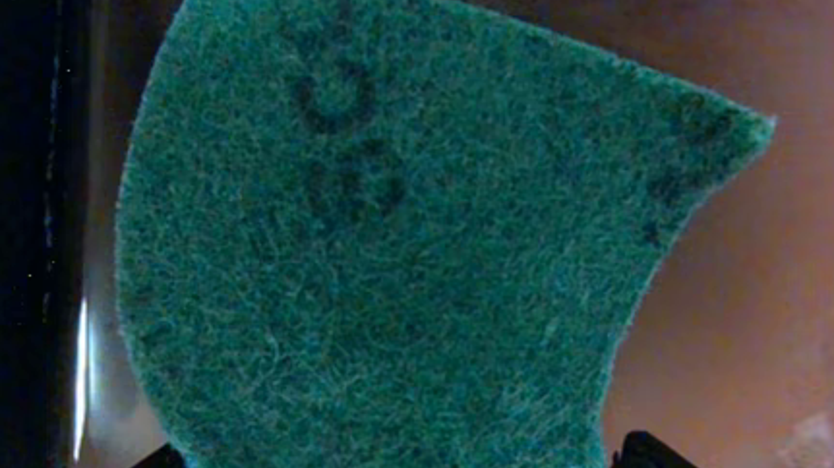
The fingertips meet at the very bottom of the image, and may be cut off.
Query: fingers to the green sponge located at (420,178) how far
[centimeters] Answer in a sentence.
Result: From the end effector fingertips to the green sponge located at (420,178) it is 4.8 cm.
